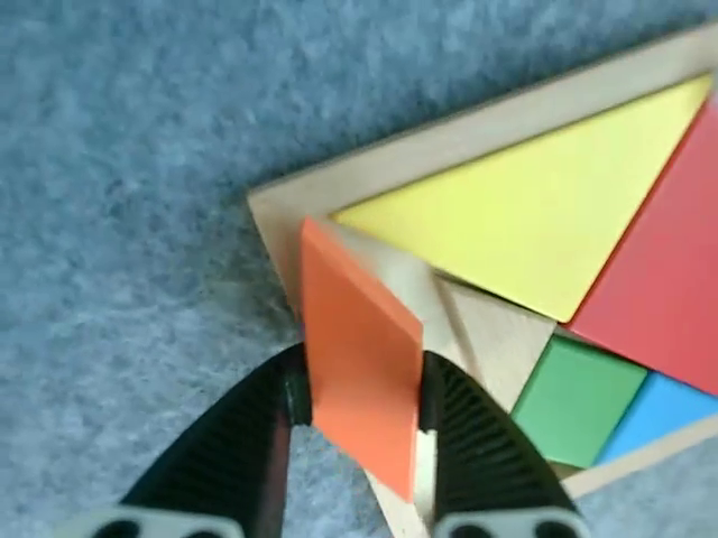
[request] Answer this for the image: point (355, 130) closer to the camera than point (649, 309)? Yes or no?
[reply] yes
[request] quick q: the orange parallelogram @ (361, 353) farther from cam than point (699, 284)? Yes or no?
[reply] no
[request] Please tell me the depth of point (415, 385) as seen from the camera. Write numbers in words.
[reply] eleven centimetres
